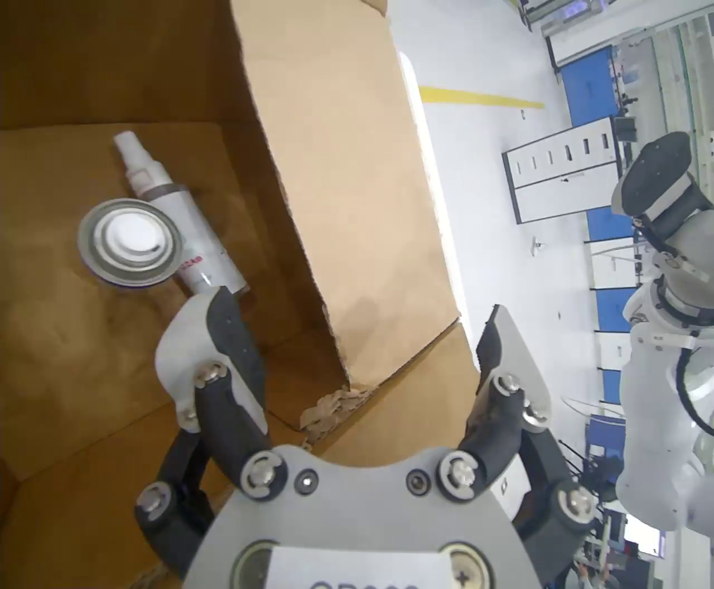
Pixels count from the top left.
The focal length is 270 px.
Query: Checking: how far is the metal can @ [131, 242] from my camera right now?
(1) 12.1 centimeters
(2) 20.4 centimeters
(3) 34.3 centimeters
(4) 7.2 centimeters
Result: 1
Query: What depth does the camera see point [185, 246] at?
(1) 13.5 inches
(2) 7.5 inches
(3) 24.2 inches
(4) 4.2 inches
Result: 2
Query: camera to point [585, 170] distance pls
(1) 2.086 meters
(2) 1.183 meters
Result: 1
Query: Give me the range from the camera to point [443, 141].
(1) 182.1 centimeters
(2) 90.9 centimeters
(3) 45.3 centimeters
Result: 1
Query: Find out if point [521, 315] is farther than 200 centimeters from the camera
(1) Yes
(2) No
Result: 1
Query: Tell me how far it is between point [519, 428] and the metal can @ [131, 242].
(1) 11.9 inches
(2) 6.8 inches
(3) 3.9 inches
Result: 2
